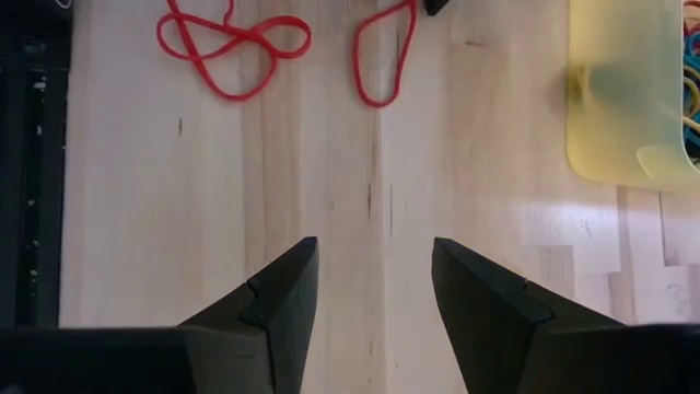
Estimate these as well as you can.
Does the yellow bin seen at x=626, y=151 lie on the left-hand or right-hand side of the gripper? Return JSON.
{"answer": "right"}
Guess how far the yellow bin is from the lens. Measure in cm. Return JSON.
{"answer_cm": 20.5}
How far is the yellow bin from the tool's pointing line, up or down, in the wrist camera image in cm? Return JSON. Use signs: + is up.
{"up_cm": 0.8}
